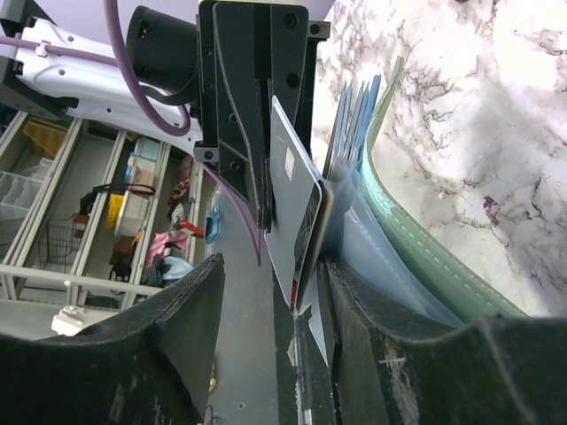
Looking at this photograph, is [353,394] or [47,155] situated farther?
[47,155]

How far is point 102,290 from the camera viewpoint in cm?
226.7

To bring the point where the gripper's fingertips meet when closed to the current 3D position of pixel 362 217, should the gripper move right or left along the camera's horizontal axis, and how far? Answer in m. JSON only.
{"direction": "right", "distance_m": 0.032}

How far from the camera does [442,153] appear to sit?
30.8 cm

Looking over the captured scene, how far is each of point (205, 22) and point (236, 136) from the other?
0.213 feet

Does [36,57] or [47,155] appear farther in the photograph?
[47,155]

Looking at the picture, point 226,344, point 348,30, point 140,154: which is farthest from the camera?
point 140,154

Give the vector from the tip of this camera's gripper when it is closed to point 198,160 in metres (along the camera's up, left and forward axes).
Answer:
(0.056, 0.053, 0.084)

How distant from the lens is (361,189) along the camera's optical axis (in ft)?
0.411

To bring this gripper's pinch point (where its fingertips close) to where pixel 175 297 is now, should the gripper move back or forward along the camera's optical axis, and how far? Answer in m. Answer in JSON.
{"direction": "back", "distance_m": 0.054}

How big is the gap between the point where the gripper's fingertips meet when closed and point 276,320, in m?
0.398

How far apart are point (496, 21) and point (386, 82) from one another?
13.6cm

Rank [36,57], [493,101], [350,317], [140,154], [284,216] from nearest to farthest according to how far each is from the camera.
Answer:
[350,317] → [284,216] → [493,101] → [36,57] → [140,154]

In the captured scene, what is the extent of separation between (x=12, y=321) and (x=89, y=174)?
41.08 inches

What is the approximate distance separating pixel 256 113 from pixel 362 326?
134 millimetres

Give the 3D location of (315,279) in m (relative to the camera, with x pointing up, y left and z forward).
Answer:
(-0.026, -0.012, 0.141)

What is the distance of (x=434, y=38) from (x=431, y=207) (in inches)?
7.19

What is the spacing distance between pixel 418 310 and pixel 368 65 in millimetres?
425

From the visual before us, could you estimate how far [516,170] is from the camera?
0.242m

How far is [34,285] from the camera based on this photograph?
2106 mm

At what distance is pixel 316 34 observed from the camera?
0.207 meters

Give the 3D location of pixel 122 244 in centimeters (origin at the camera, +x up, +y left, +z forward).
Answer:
(-20.5, 112.7, 238.0)

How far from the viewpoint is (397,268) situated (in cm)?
10.9

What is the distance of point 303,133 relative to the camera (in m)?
0.222

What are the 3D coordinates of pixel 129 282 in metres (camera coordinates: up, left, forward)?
(-0.404, 0.943, 2.082)

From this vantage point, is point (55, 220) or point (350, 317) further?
point (55, 220)

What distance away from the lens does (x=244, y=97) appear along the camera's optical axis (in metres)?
0.181
